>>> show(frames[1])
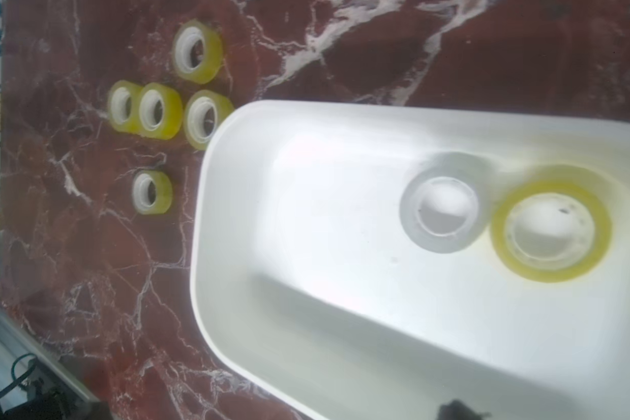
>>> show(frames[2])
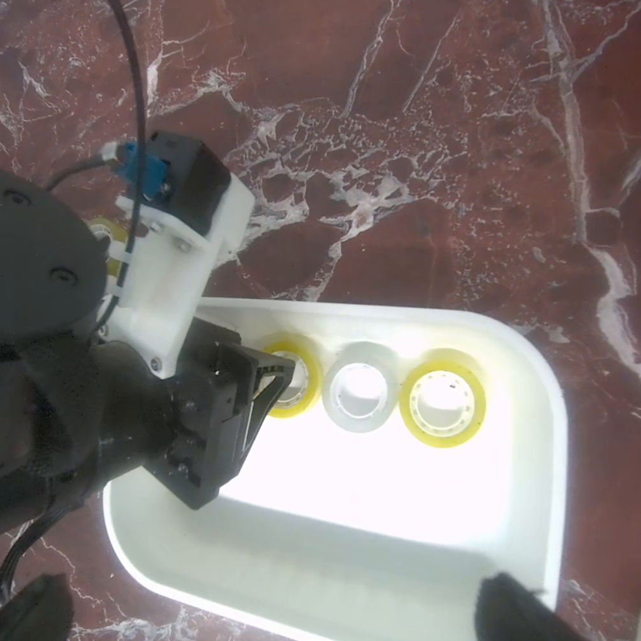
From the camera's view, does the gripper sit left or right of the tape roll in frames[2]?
left
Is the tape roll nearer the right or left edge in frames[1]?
left
